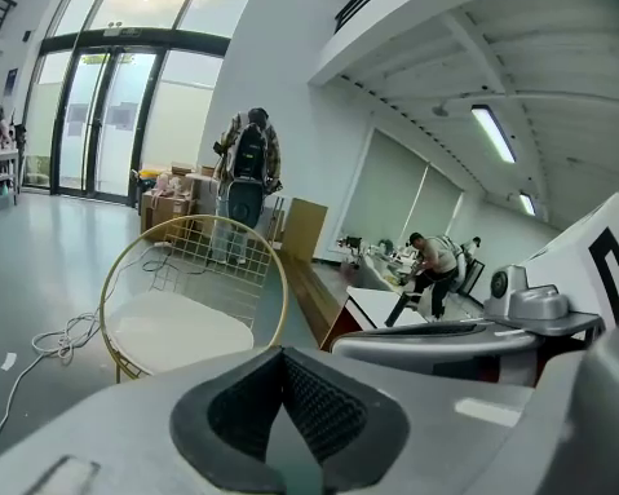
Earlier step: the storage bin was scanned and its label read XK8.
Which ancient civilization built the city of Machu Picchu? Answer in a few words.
The Inca civilization
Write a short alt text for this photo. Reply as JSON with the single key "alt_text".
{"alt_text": "Wide-angle view of a bright indoor workspace with people, glass doors and cardboard boxes"}
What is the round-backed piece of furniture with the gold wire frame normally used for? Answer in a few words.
Sitting on
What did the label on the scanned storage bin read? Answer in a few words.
It read XK8
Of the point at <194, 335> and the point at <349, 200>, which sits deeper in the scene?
point at <349, 200>
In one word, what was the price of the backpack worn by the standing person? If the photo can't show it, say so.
Unknown
